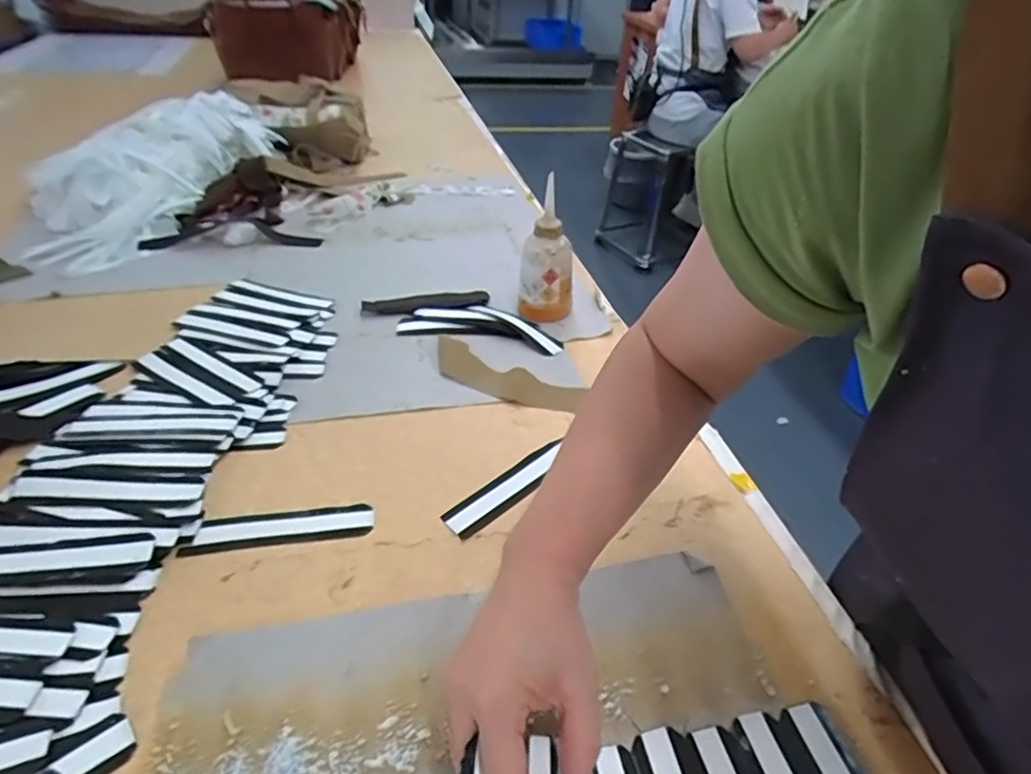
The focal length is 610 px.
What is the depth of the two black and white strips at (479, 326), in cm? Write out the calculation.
Edges: (400, 321), (563, 344)
Real span ≈ 19.3 cm
Span in pixels = sqrt((563 - 400)^2 + (344 - 321)^2) = 165 px
Depth = focal length * real span / span in pixels = 610 * 19.3 / 165 = 71.4 cm
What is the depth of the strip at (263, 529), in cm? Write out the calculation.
Edges: (180, 547), (374, 524)
Real span ≈ 15.1 cm
Span in pixels = sqrt((374 - 180)^2 + (547 - 524)^2) = 195 px
Depth = focal length * real span / span in pixels = 610 * 15.1 / 195 = 47.2 cm
